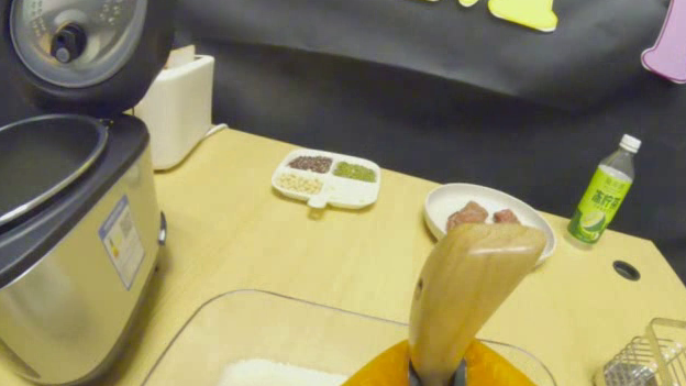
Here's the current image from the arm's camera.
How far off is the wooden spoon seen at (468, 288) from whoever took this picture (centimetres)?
Approx. 8.6 cm.

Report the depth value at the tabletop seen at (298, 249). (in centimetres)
Approx. 40.5 cm.

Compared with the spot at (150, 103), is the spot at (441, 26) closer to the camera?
No.

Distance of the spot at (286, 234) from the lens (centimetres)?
Approx. 42.6 cm.

